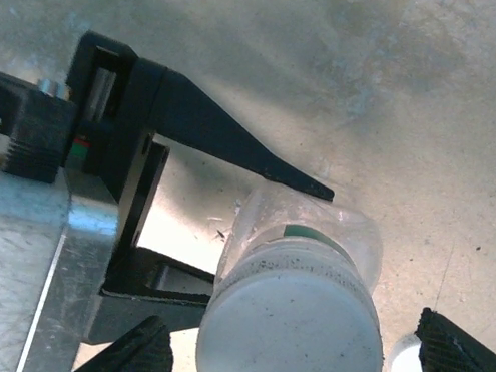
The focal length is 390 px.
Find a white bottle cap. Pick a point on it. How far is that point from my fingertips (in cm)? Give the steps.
Where the fingertips would meet: at (294, 335), depth ≈ 9.6 cm
White bottle cap: at (290, 344), depth ≈ 7.8 cm
Forward = object depth - fingertip depth = 7.8 - 9.6 = -1.8 cm
Right of the fingertips ≈ -0.1 cm
Down from the fingertips ≈ -0.4 cm
Straight-line distance = sqrt(forward^2 + right^2 + down^2) = sqrt((-1.8)^2 + (-0.1)^2 + (-0.4)^2) = 1.8 cm
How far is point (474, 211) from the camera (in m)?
0.240
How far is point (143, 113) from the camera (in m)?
0.127
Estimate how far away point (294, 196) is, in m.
0.161
